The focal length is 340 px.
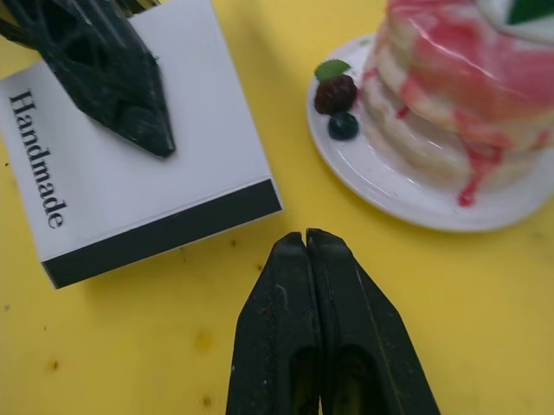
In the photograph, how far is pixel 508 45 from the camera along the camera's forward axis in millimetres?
99

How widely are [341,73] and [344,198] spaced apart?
6.6 centimetres

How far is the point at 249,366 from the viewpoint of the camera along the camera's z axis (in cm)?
5.7

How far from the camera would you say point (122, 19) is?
10.2cm

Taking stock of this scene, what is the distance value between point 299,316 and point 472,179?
10.7cm

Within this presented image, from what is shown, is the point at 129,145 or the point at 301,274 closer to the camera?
the point at 301,274

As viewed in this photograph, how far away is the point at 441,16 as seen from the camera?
0.108 m

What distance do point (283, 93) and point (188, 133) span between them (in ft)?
0.279

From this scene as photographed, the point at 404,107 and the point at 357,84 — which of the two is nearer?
the point at 404,107

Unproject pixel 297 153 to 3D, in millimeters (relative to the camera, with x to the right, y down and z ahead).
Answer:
(11, -26, 162)

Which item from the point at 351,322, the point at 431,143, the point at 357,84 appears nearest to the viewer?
the point at 351,322

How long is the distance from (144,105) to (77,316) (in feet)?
0.269

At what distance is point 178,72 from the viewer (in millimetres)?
110

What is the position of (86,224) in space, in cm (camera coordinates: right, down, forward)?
(-6.2, 0.6, 11.0)

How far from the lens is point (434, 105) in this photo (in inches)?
4.63

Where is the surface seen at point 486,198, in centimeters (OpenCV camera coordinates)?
(8.9, -0.4, 13.8)

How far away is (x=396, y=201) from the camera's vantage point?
5.54 inches

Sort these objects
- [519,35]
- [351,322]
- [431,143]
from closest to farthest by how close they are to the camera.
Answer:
[351,322], [519,35], [431,143]

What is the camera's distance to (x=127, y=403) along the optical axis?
114mm

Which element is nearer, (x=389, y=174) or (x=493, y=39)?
(x=493, y=39)

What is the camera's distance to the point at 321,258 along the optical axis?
0.252ft

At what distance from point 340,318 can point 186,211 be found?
0.210 ft
